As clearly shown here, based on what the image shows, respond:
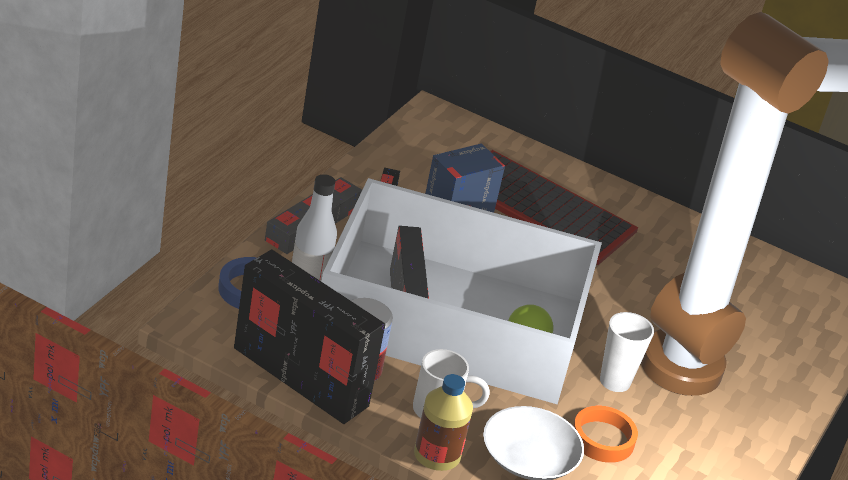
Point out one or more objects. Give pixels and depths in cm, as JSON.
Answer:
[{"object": "cup", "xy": [624, 350], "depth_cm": 265.0}, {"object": "box", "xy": [308, 335], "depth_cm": 252.3}]

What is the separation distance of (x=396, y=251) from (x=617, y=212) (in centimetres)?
48.0

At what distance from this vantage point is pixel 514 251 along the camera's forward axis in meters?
2.837

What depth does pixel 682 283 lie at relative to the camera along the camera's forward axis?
2.678 m

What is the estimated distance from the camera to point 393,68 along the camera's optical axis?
4.337 meters

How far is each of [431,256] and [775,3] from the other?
4.832ft

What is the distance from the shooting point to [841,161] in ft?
9.647

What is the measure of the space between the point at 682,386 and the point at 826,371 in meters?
0.271

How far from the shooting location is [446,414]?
2455 mm

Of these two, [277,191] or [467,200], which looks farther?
[277,191]

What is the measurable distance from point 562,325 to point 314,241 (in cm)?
43.0

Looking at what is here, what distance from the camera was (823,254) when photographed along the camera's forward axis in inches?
119.72

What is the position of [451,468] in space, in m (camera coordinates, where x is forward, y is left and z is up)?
(2.519, -0.038, -0.320)

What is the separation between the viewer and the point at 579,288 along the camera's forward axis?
2849 millimetres

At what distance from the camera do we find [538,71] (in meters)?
3.145

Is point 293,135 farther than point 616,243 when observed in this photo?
Yes

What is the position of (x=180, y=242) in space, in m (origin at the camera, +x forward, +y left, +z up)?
(4.101, 0.555, -0.006)

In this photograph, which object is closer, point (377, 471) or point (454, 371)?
point (454, 371)
